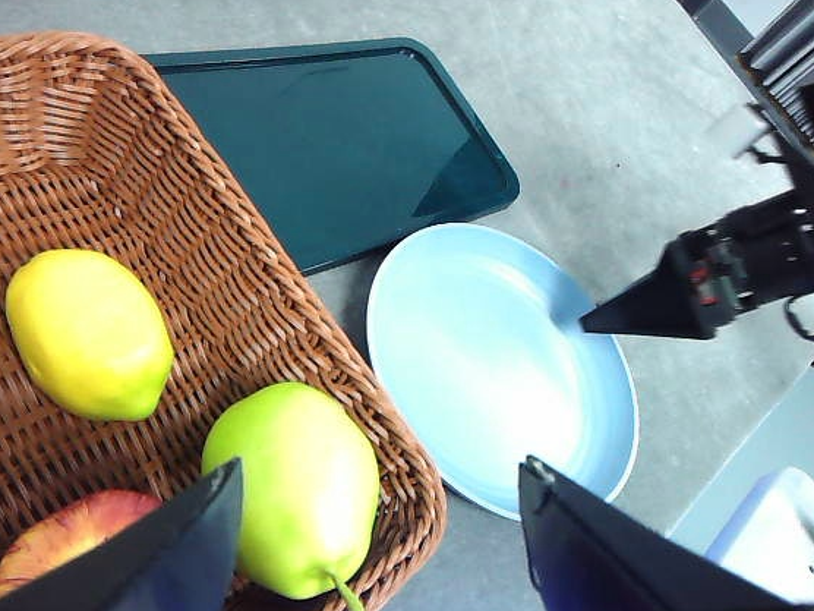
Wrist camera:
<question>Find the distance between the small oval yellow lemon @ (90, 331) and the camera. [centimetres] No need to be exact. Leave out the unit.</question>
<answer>26</answer>
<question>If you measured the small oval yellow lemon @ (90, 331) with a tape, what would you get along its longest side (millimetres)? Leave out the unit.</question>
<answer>77</answer>
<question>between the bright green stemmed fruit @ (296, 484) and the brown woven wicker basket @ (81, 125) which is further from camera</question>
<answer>brown woven wicker basket</answer>
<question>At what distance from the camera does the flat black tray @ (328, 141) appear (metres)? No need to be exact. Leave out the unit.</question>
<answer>0.45</answer>
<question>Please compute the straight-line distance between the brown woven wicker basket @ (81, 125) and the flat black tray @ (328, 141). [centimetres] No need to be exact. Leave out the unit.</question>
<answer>16</answer>
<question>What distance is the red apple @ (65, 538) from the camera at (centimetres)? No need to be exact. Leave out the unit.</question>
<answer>22</answer>
